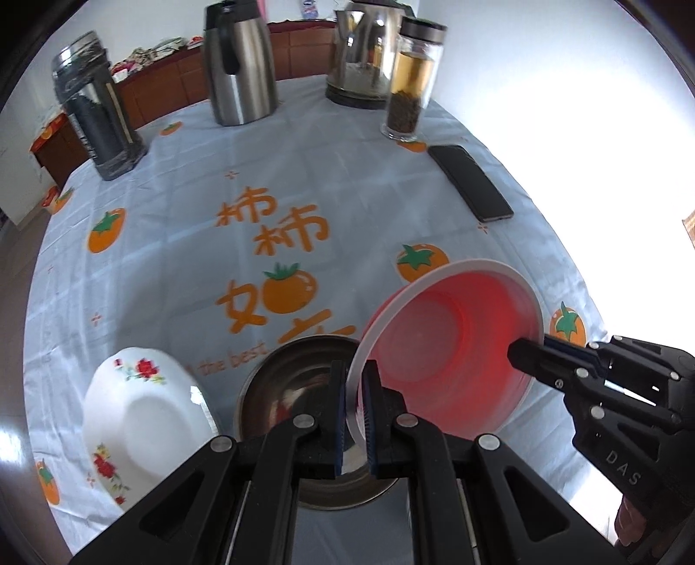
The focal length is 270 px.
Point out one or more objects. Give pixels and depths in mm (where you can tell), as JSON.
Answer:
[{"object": "steel thermos jug", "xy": [239, 74]}, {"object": "steel bowl", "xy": [296, 383], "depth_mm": 191}, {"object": "tea bottle", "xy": [413, 83], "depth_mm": 286}, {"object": "persimmon-print tablecloth", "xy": [304, 183], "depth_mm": 325}, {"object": "dark jar", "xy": [96, 126]}, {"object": "glass kettle", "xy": [365, 61]}]

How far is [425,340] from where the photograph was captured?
0.154 m

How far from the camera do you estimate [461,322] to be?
0.507 feet

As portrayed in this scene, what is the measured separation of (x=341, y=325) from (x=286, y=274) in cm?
7.9

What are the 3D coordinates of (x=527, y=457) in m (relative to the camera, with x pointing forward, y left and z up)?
(0.208, -0.197, -0.175)

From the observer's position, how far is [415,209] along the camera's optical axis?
0.320 m

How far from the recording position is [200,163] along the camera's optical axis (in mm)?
339

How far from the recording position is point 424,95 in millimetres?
309

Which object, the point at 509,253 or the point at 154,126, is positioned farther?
the point at 154,126

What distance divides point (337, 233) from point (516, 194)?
0.318 metres

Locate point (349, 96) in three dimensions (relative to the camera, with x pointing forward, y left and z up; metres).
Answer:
(0.406, 0.002, 0.391)

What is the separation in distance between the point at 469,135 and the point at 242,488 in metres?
0.592

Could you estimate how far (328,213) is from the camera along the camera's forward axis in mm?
306

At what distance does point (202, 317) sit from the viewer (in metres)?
0.246

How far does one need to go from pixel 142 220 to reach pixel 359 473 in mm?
416

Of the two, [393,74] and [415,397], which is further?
[393,74]

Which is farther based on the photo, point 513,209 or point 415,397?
point 513,209

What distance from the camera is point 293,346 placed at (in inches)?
7.35
